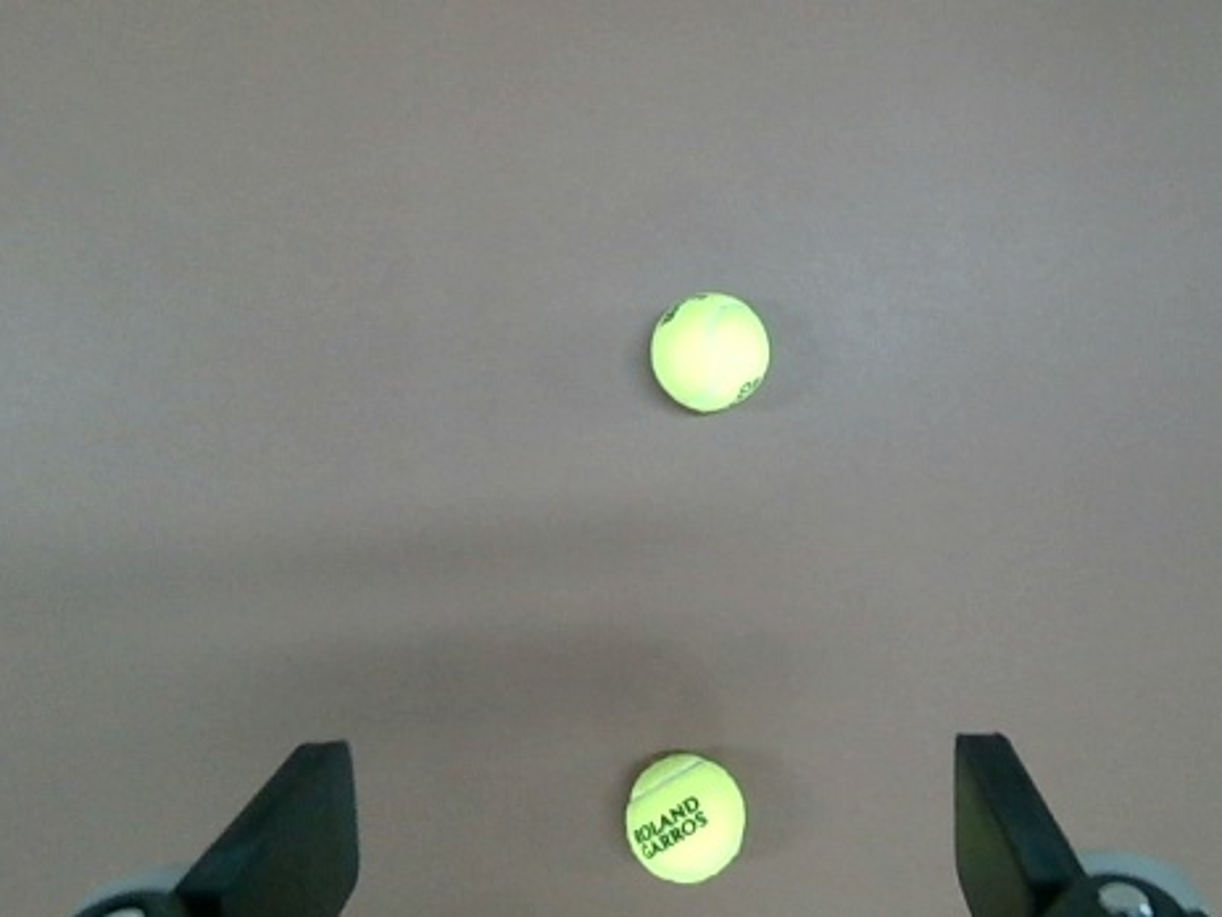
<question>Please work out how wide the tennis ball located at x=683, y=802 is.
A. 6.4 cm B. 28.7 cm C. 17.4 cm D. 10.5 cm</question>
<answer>A</answer>
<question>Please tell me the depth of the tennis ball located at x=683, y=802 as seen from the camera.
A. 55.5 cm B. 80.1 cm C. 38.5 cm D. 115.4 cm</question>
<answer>A</answer>
